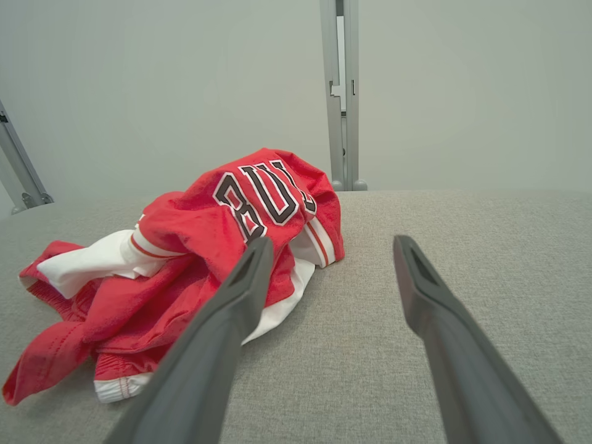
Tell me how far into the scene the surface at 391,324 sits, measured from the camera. Approximately 243 mm
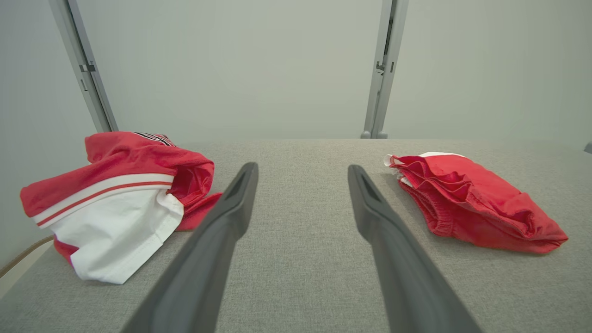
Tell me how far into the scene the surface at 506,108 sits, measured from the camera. Approximately 861 mm
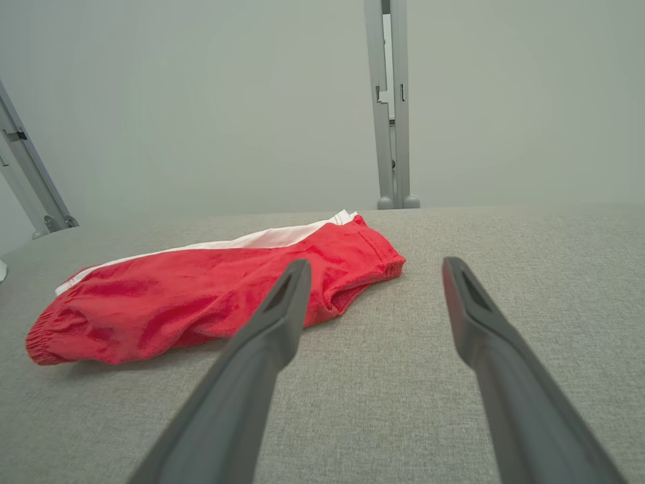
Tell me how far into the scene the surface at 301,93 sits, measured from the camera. Approximately 768 mm
